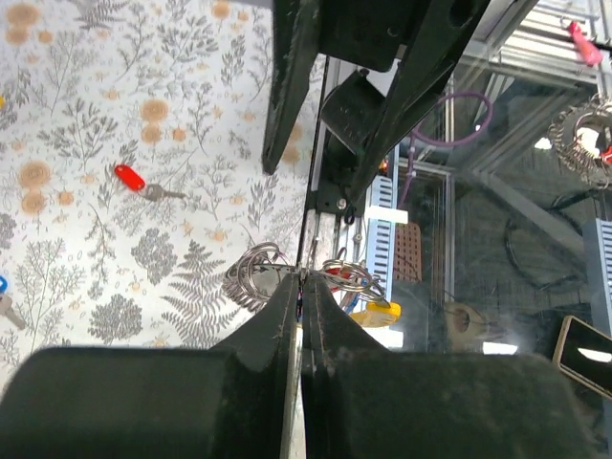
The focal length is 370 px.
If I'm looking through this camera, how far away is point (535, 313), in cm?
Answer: It's roughly 53.2 centimeters from the lens.
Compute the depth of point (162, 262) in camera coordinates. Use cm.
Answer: Its depth is about 48.1 centimeters.
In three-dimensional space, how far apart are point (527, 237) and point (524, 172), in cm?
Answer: About 11.5 centimeters, straight-line.
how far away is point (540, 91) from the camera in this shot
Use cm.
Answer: I'd say 67.5 centimeters.
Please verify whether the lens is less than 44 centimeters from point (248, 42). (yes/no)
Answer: No.
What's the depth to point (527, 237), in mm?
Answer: About 571 millimeters from the camera.
